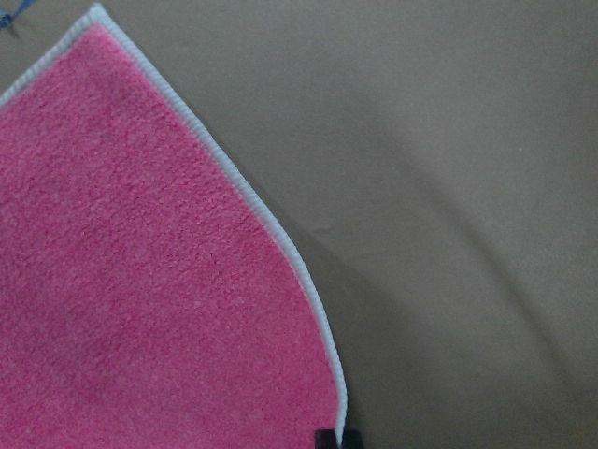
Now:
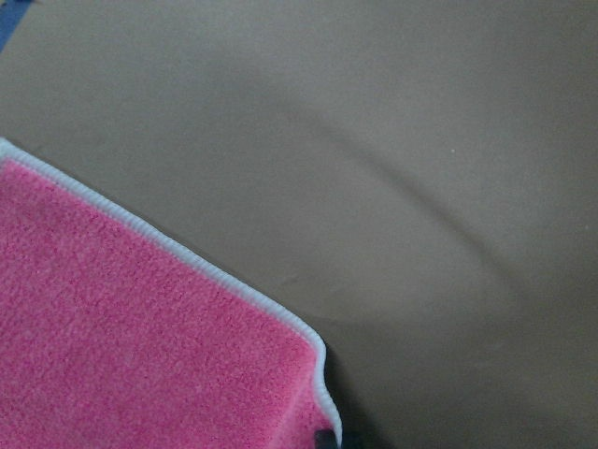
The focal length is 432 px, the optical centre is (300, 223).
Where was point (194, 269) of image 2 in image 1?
[233, 187]
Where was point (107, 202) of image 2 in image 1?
[175, 95]
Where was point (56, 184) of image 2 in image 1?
[134, 62]
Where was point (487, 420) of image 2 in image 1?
[469, 436]
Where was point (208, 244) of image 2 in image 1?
[255, 167]
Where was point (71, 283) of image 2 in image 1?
[113, 161]
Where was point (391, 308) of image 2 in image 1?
[411, 289]
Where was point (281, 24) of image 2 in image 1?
out of view
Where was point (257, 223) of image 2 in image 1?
[309, 162]
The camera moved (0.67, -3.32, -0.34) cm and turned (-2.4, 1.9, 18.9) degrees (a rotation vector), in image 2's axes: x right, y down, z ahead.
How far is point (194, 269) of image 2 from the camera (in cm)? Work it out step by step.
In image 1: (233, 187)
Lens distortion: small
Without the rotation = (233, 187) rotated by (2.4, -1.9, -18.9) degrees = (207, 195)
Disparity in y = 195 − 269 = -74 px
Pixels from centre = 195 − 223 = -28 px
Depth = (focal length × move down − pixels from centre × move ahead) ÷ disparity = (432 × (-3.32) − (-28) × (-0.34)) ÷ (-74) = (-1434.24 − 9.52) ÷ (-74) = -1443.76 ÷ (-74) = 19.5 cm
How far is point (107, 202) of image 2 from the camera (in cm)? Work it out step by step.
In image 1: (175, 95)
Lens distortion: small
Without the rotation = (175, 95) rotated by (2.4, -1.9, -18.9) degrees = (119, 125)
Disparity in y = 125 − 202 = -77 px
Pixels from centre = 125 − 223 = -98 px
Depth = (focal length × move down − pixels from centre × move ahead) ÷ disparity = (432 × (-3.32) − (-98) × (-0.34)) ÷ (-77) = (-1434.24 − 33.32) ÷ (-77) = -1467.56 ÷ (-77) = 19.1 cm
